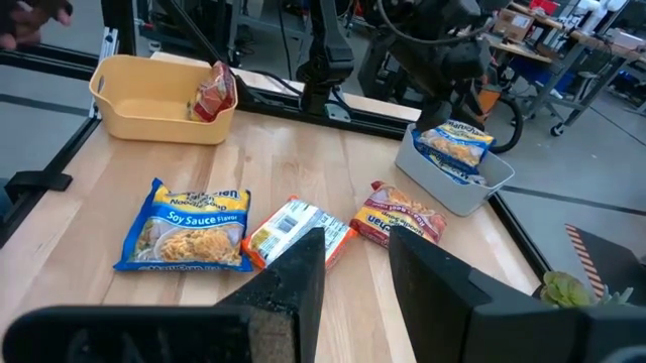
The distance between the lens and the spot at <140, 74> is 0.54 m.
Relative to the camera, the spot at <526, 125> sits at a depth of 3.51 m.
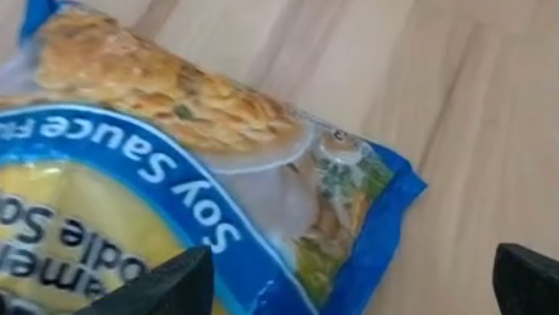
The distance between the lens and the spot at <339, 89> is 0.18 m.
Relative to the camera, the spot at <221, 12> sits at a depth of 0.19 m.
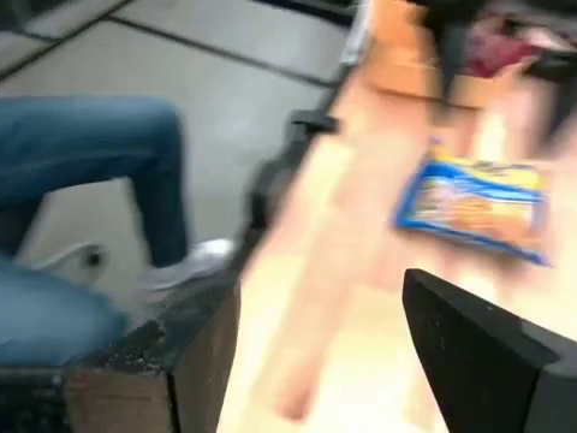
The distance between the lens and the spot at <113, 223> is 1.29 m.
Relative to the camera, the spot at <224, 126> sits at a depth of 1.70 m.
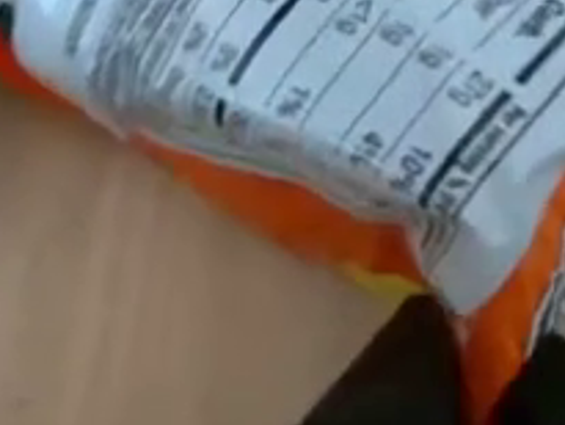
The distance between the lens and the spot at <351, 409> is 0.07 m.
Relative to the camera, the spot at <547, 150> sits at a depth of 0.07 m.
